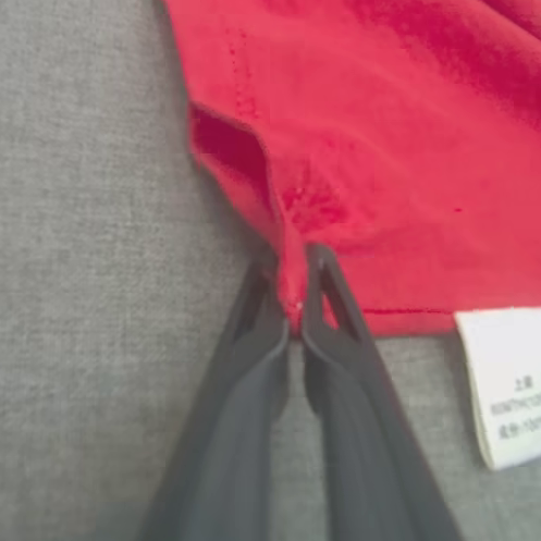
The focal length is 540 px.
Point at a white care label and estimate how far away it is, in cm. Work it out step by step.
Location: (509, 334)
Endpoints: (503, 309), (529, 459)
Size in the image = sqrt((529 - 503)**2 + (459 - 309)**2) = 152 px
Physical size ~ 3.3 cm
Distance from the camera = focal length * physical size / size in the image = 540 * 3.3 / 152 = 11.7 cm
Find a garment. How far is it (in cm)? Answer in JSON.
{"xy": [457, 124], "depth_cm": 15.5}
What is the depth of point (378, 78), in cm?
14.6
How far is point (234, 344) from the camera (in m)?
0.080
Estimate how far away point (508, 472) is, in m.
0.117
